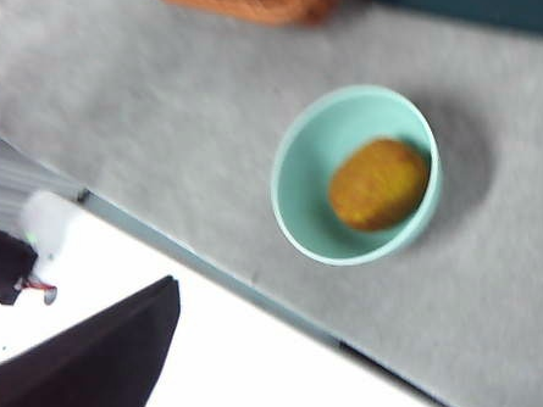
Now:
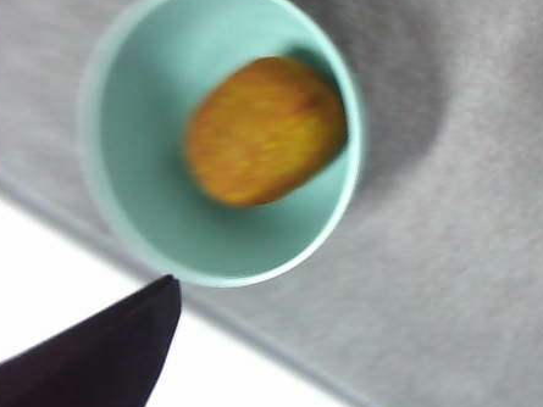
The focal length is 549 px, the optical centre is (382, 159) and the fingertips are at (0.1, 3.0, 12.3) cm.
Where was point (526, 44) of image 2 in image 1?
[542, 128]
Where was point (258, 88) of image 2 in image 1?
[377, 148]
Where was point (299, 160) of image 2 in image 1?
[399, 191]
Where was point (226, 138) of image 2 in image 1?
[355, 177]
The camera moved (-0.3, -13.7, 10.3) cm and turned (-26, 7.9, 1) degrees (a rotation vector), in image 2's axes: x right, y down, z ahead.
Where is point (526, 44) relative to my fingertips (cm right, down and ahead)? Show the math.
Match in image 1: (542, 128)
Lens distortion: small
Corrected for the turn = (542, 128) rotated by (26, -7.9, -1) degrees = (475, -145)
Parallax in y = -145 - 44 = -189 px
Pixels from centre = -145 - 159 = -304 px
Depth = (focal length * move down - pixels from centre * move ahead) / parallax = (549 * (-13.7) - (-304) * 10.3) / (-189) = (-7521.3 - (-3131.2)) / (-189) = -4390.1 / (-189) = 23.2 cm
Right of the camera = (x - centre x) * depth / focal length = (526 - 382) * 23.2 / 549 = 6.1 cm
Down from the camera = (y - centre y) * depth / focal length = (44 - 159) * 23.2 / 549 = -4.9 cm
Offset = (right, down, depth) - fingertips = (6.1, -4.9, 23.2) - (0.1, 3.0, 12.3) = (6.0, -7.9, 10.9) cm
Between the fingers? no
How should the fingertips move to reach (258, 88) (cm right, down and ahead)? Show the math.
Match in image 1: (377, 148)
Lens distortion: small
Corrected for the turn = (377, 148) rotated by (26, -7.9, -1) degrees = (291, -124)
Parallax in y = -124 - 88 = -212 px
Pixels from centre = -124 - 159 = -283 px
Depth = (focal length * move down - pixels from centre * move ahead) / parallax = (549 * (-13.7) - (-283) * 10.3) / (-212) = (-7521.3 - (-2914.9)) / (-212) = -4606.4 / (-212) = 21.7 cm
Right of the camera = (x - centre x) * depth / focal length = (258 - 382) * 21.7 / 549 = -4.9 cm
Down from the camera = (y - centre y) * depth / focal length = (88 - 159) * 21.7 / 549 = -2.8 cm
Offset = (right, down, depth) - fingertips = (-4.9, -2.8, 21.7) - (0.1, 3.0, 12.3) = (-5.0, -5.8, 9.4) cm
Between the fingers? no
